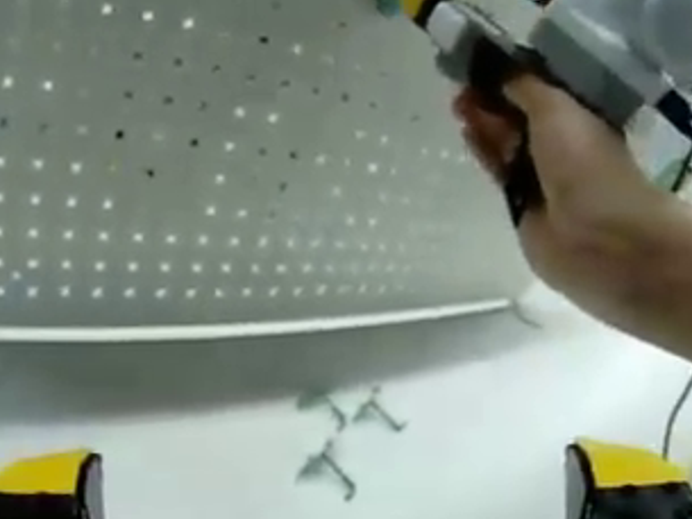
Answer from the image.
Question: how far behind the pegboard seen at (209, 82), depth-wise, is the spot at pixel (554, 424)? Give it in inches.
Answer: 7.8

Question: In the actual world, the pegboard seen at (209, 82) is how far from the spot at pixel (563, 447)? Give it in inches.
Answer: 18.9

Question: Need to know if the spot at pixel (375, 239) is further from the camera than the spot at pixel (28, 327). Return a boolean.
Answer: True

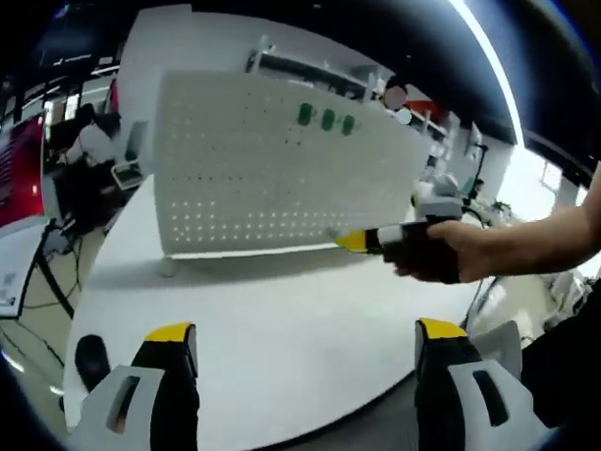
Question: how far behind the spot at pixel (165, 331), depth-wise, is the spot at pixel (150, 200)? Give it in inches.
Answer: 19.9

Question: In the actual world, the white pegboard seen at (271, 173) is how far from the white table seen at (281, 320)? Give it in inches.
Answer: 10.7

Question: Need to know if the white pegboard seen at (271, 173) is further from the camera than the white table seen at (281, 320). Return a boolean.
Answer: True

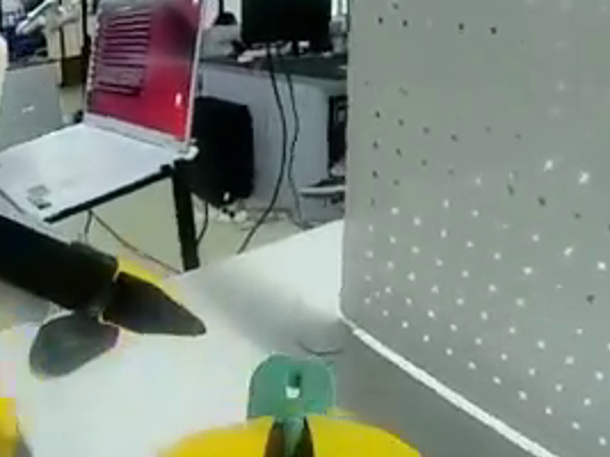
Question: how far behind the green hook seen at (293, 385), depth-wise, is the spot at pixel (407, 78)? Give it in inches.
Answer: 8.4

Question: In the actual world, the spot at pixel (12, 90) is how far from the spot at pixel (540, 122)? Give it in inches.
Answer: 176.4

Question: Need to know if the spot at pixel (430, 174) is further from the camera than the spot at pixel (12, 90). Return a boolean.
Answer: False

